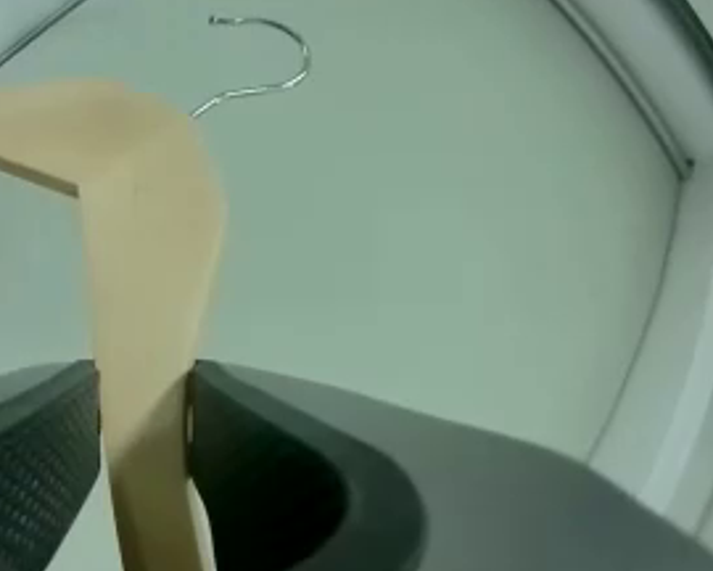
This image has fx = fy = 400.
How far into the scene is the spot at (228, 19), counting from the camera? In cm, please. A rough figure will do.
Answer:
Approximately 62 centimetres.
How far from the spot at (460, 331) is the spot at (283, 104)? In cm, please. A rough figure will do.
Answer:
Roughly 56 centimetres in a straight line.
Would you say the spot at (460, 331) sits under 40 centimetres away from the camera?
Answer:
no
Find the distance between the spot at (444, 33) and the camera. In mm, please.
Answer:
It's 871 millimetres away.
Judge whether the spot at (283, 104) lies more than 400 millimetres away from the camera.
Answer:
yes
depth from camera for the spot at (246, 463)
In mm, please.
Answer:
Around 92 millimetres.
